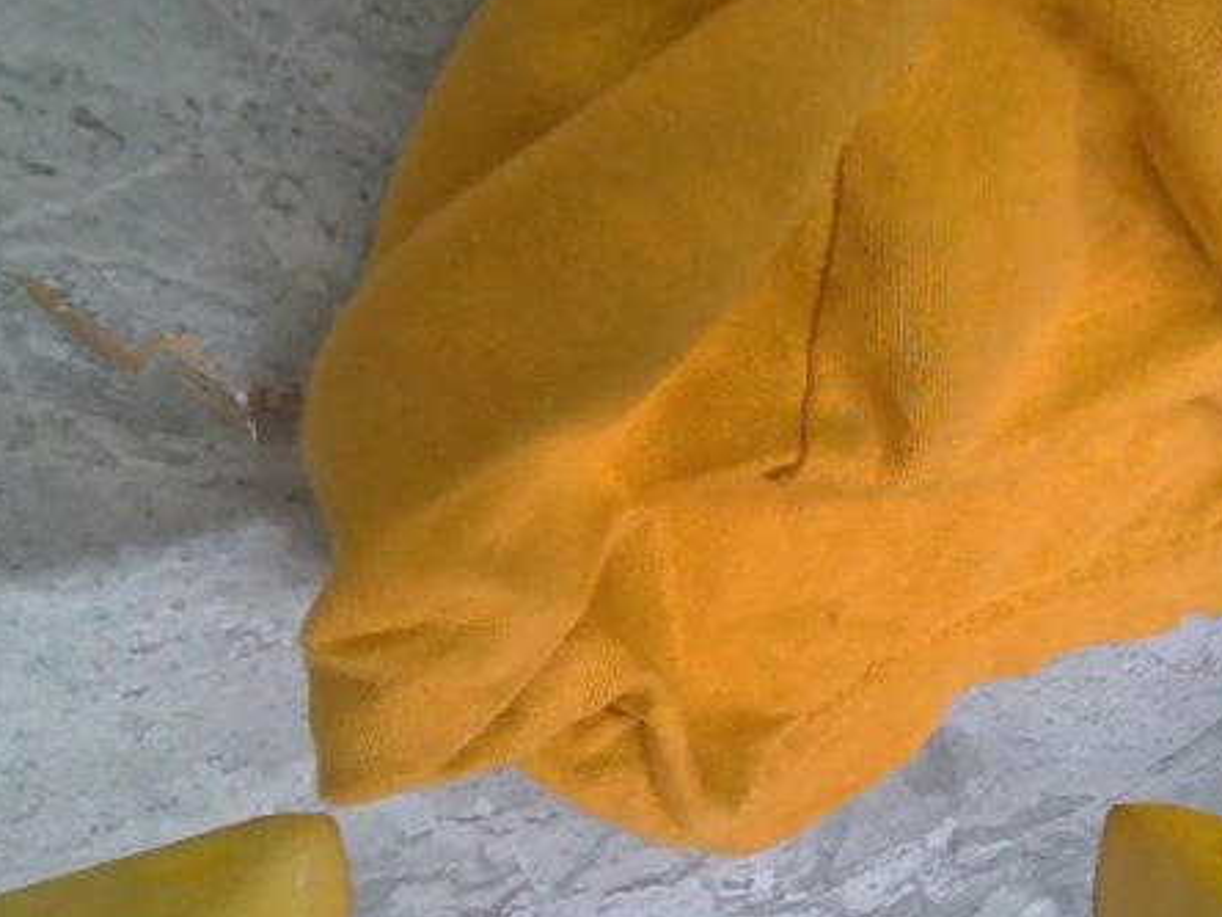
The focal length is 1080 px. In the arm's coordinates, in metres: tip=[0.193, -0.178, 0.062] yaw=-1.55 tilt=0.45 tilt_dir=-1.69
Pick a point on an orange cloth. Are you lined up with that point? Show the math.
Orange cloth: at (967, 240)
Where the gripper would land: (587, 652)
Gap right in the picture ~ 0.044 m
Gap up in the picture ~ 0.041 m
Picture right, in the arm's axes = (cos(yaw), sin(yaw)) = (cos(-1.55), sin(-1.55)) = (0.021, -1.000)
Picture up, in the arm's axes = (-sin(yaw), cos(yaw)) = (1.000, 0.021)
Move = gap right * picture right + gap up * picture up = 0.044 * (0.021, -1.000) + 0.041 * (1.000, 0.021) = (0.042, -0.043) m
Target = tip + move = (0.193, -0.178) + (0.042, -0.043) = (0.235, -0.221) m
Distance to move = sqrt(0.042**2 + (-0.043)**2) = 0.060 m
Lined up (within 0.02 m)? 0.060 >= 0.02, so no
